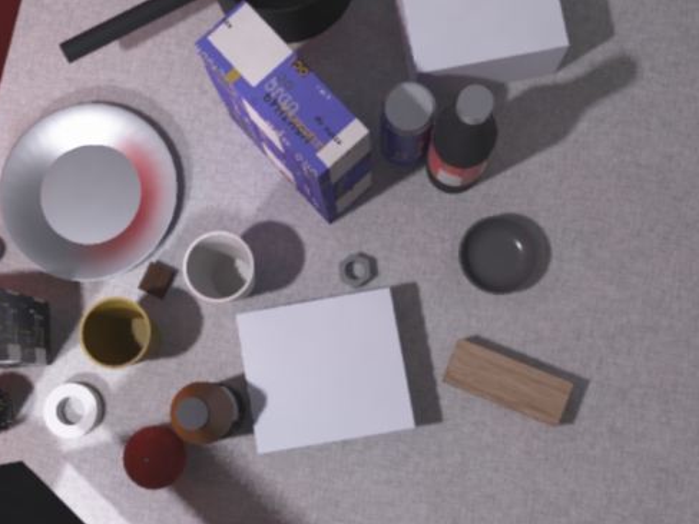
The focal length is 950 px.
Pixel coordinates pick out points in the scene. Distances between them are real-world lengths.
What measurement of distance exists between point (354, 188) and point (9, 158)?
39.0cm

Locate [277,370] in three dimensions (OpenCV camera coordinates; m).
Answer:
(-0.073, 0.110, 0.965)

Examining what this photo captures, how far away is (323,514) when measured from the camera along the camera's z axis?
0.996 m

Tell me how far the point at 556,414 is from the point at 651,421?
0.107 m

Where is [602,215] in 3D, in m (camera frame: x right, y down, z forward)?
(0.269, -0.049, 1.033)

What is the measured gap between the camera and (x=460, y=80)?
3.342 ft

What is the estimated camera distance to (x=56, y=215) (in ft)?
3.430

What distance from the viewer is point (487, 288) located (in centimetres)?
101.0

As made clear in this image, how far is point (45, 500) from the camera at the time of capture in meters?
0.885

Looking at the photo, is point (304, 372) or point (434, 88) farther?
point (434, 88)

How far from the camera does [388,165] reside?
104.7 centimetres

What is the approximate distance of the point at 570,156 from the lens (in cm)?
104.3

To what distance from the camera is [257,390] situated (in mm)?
963

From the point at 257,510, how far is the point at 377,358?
0.687ft

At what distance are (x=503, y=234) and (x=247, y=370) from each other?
1.012 ft

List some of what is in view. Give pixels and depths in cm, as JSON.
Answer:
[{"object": "bowl", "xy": [499, 255], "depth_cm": 102.6}, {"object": "plate", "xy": [88, 192], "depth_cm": 104.8}, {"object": "cup", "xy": [219, 268], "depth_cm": 103.2}, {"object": "nut", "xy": [350, 261], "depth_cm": 101.6}]
